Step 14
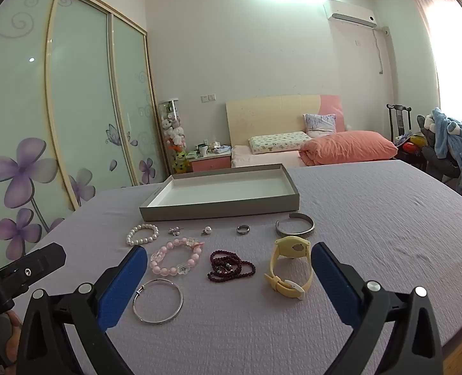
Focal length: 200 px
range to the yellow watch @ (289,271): 9 inches
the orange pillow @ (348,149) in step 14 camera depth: 44 inches
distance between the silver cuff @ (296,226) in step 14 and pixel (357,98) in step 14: 107 inches
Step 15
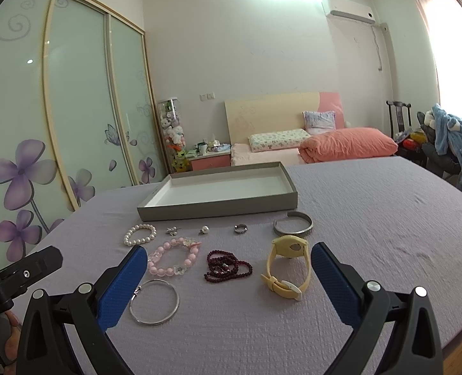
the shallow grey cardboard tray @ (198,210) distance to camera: 14 inches
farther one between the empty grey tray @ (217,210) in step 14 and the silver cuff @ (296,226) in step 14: The empty grey tray
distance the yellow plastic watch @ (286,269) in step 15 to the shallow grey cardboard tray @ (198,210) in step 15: 8 inches
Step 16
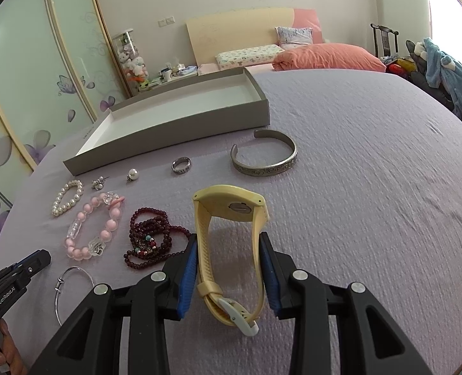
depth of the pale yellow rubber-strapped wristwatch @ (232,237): 5 inches
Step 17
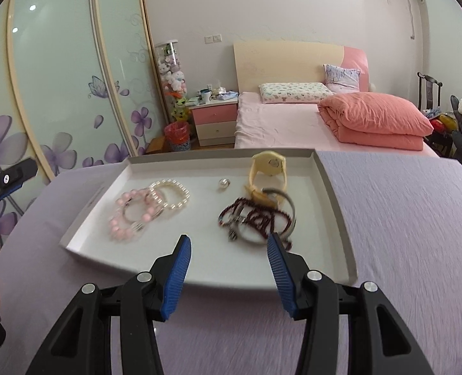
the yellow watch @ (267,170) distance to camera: 11 inches
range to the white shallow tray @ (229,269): 7 inches
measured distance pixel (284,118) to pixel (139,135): 49 inches
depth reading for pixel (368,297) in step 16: 2 inches
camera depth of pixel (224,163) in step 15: 84 inches
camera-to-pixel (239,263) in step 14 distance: 10 inches
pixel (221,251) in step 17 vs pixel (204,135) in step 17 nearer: Pixel (221,251) in step 17
